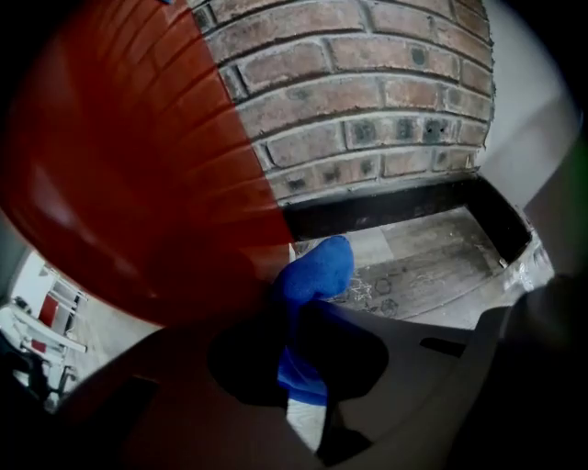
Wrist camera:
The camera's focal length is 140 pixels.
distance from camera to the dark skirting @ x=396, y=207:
25.1 cm
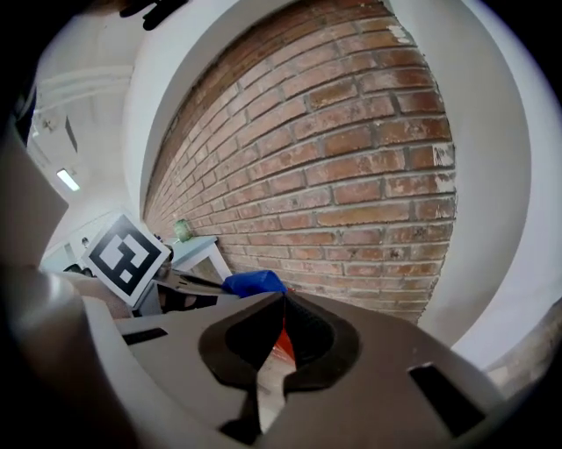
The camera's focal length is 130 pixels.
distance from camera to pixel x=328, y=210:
33.8 cm
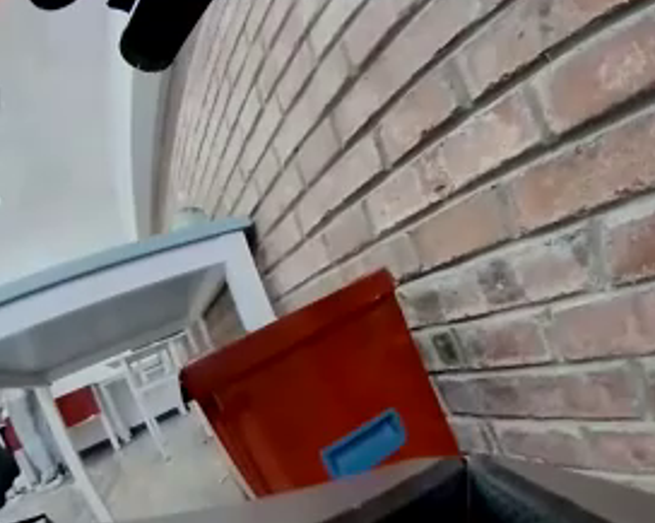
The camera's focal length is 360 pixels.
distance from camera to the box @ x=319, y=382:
29.7 cm
